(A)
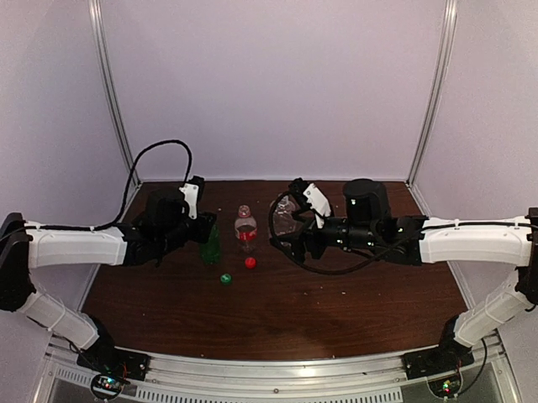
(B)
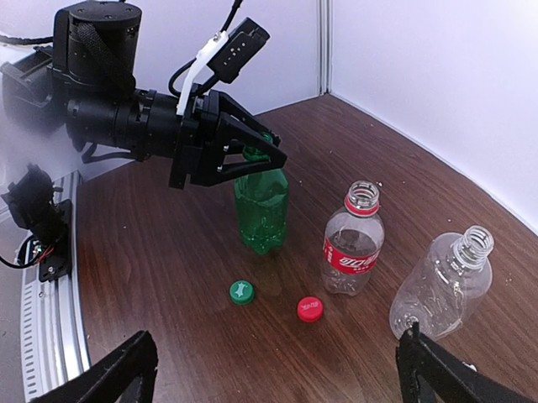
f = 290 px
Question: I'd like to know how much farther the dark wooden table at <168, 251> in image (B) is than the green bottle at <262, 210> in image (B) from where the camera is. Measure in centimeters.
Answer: ~10.2cm

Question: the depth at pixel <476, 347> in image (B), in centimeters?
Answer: ~25.7cm

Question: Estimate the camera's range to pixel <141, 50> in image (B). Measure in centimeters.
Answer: ~49.8cm

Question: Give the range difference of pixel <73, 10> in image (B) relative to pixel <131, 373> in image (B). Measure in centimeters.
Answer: ~6.5cm

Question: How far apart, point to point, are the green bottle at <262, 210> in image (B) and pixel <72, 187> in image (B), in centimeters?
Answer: ~50.5cm

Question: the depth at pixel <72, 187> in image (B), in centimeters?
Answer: ~53.7cm

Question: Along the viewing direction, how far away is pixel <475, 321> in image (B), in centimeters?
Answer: ~28.1cm

